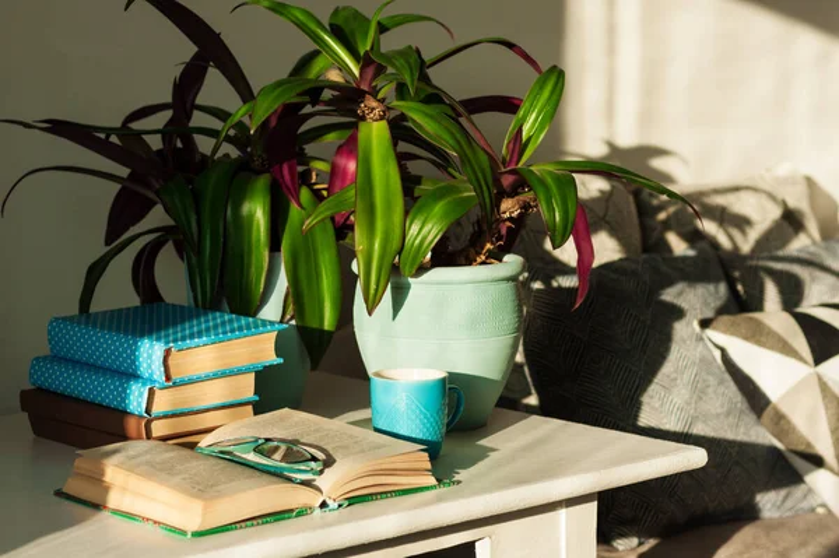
What's the range from the camera to the hardcover book near (244, 487), in feet? Just the number.

3.9

Less than 7 feet from the camera: is that where the green book cover near (255, 519) is?

yes

Compute the norm of the vector from the turquoise polka dot book cover near (165, 341) to the hardcover book near (244, 487). Report lengths in feet. Just the number.

0.6

How much more depth does the gray knit pillow near (656, 390) have than the turquoise polka dot book cover near (165, 341), in feet? Just the number.

1.4

quick q: the point at (506, 9) under 9 feet from the cam?

yes

Find the depth of the point at (790, 143). Report lengths in feet. Just the number.

8.5

Can you tell how far the point at (251, 158) is from the camera, in feet? Just the number.

5.1

